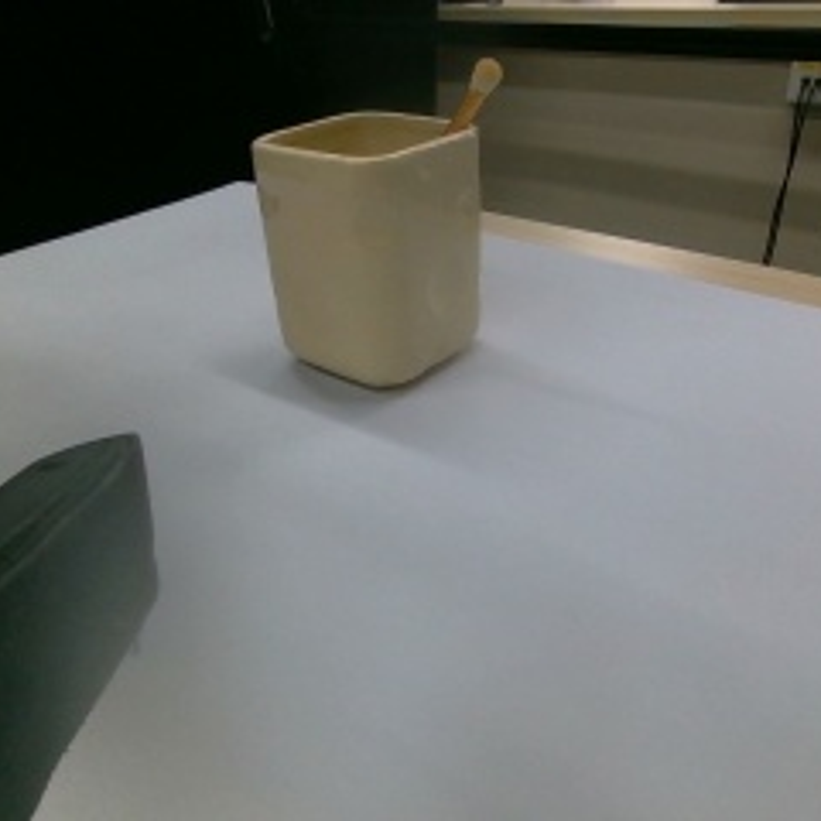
What is the true length of the cream square ceramic cup, not its size in pixels? Answer in centimeters. Tell me briefly.
Somewhere around 13.5 cm.
What width must the gripper clear to close on the cream square ceramic cup? Answer in centimeters. Tell me briefly.
Approximately 9.6 cm.
